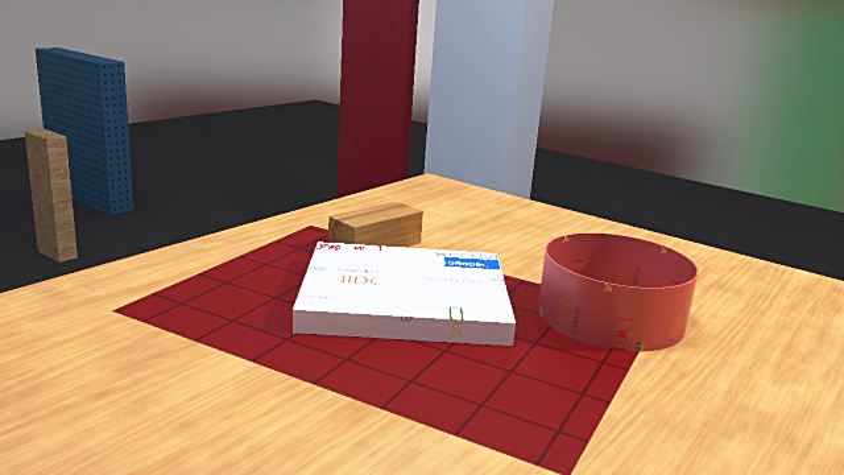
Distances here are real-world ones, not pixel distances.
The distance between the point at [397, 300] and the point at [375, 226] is 0.155 m.
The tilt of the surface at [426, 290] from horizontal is 0 deg.
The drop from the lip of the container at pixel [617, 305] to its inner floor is 0.054 m.
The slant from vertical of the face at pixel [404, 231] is 0 deg.
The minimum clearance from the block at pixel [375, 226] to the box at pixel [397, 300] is 0.008 m.
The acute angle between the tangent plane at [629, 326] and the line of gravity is 1 deg.
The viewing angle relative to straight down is 70 deg.
